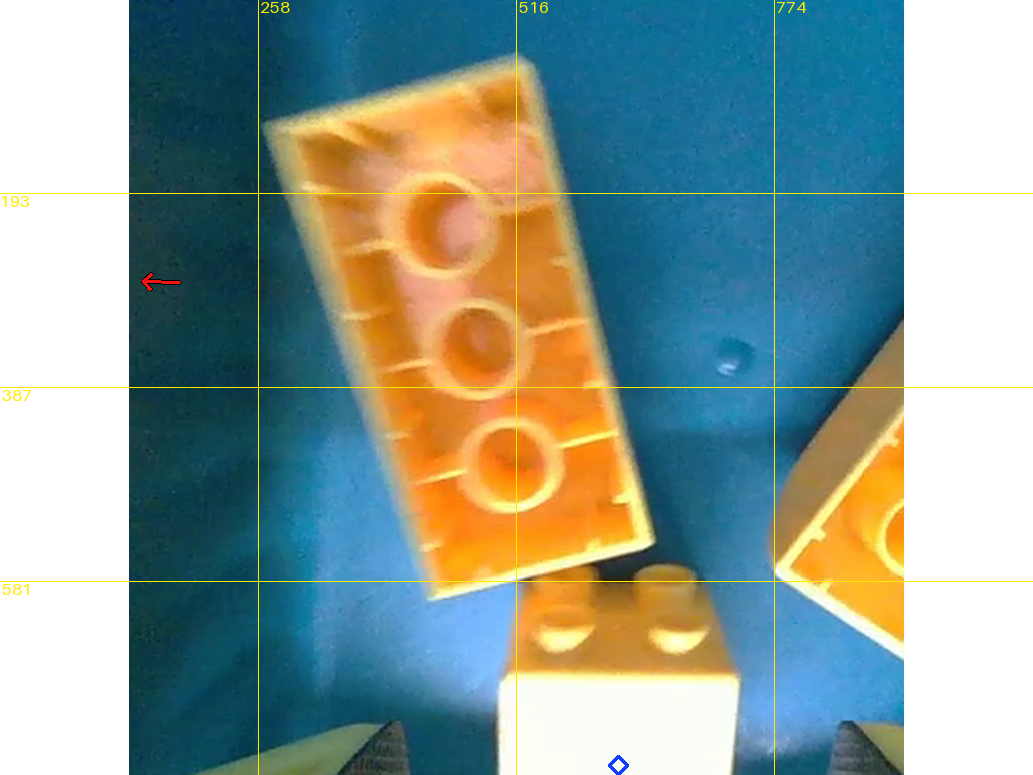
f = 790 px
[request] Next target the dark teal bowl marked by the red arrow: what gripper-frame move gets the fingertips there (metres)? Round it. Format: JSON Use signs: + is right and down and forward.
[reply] {"right_m": -0.05, "down_m": -0.05, "forward_m": 0.02}
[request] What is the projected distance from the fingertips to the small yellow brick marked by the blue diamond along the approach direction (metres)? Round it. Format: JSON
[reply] {"result_m": 0.01}
